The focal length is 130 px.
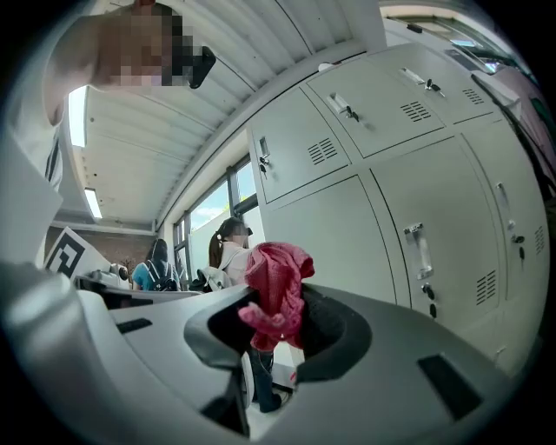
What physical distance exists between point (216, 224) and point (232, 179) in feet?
2.052

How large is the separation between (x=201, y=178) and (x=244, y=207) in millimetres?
865

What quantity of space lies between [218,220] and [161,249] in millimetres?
762

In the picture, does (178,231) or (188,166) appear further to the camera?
(178,231)

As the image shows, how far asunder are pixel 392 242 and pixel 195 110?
185.4cm

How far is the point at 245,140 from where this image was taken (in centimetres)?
126.1

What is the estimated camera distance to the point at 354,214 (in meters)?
0.261

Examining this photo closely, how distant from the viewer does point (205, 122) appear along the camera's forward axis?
1172 millimetres

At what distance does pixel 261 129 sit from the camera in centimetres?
45.3

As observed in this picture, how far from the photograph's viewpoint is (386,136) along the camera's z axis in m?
0.229

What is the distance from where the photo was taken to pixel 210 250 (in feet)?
2.748

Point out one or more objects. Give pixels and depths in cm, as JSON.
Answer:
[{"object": "cloth", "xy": [276, 292], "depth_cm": 8.6}]

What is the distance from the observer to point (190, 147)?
137.1 centimetres

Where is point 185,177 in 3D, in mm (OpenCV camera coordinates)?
(-1314, -598, 1561)

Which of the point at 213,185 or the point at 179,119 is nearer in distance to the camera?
the point at 179,119

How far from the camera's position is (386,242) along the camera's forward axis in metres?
0.219

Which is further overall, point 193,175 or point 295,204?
point 193,175

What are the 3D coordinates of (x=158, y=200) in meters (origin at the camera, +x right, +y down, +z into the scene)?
(-2.237, -0.372, 1.907)
